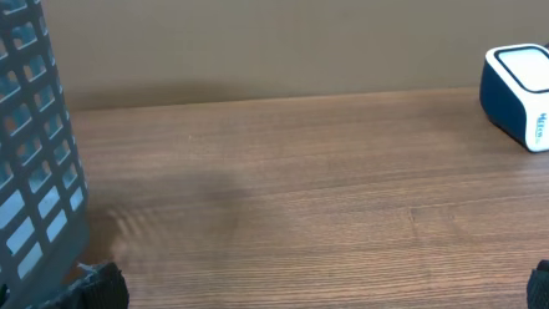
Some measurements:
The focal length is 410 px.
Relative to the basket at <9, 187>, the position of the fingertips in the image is lower.
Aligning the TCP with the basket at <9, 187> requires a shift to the left.
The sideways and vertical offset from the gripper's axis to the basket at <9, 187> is 7.9 inches left and 2.5 inches down.
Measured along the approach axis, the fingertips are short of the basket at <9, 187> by 5.5 inches.
